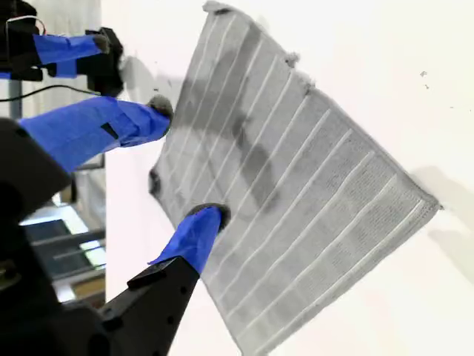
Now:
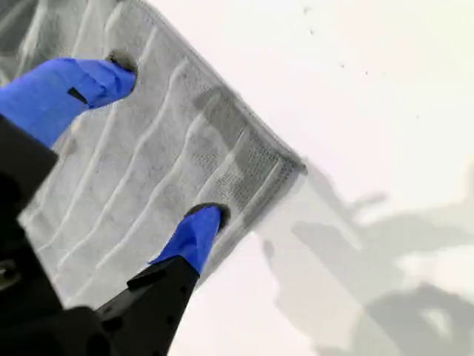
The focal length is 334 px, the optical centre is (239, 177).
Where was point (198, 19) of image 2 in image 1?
[355, 88]
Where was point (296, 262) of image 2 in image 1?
[439, 273]
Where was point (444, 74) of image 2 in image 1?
out of view
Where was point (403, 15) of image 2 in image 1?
out of view
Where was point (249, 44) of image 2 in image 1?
[396, 102]
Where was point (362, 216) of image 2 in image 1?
out of view
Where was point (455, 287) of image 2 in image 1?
out of view
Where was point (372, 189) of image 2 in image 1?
out of view
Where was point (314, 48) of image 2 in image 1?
[450, 101]
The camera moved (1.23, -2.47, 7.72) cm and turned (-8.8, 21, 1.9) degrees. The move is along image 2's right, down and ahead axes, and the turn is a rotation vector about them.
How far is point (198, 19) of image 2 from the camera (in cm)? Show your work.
Same point in image 1: (355, 88)
Lens distortion: small
Without the rotation = (355, 88) rotated by (8.8, -21, -1.9) degrees = (227, 35)
Parallax in x = 227 - 198 = 29 px
Pixels from centre = 227 - 239 = -12 px
Depth = (focal length * move right - pixels from centre * move ahead) / parallax = (334 * 1.23 - (-12) * 7.72) / 29 = (410.82 - (-92.64)) / 29 = 503.46 / 29 = 17.4 cm
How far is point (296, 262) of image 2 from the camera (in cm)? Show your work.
Same point in image 1: (439, 273)
Lens distortion: small
Without the rotation = (439, 273) rotated by (8.8, -21, -1.9) degrees = (296, 207)
Parallax in y = 207 - 262 = -55 px
Pixels from centre = 207 - 177 = 30 px
Depth = (focal length * move down - pixels from centre * move ahead) / parallax = (334 * (-2.47) - 30 * 7.72) / (-55) = (-824.98 - 231.6) / (-55) = -1056.58 / (-55) = 19.2 cm
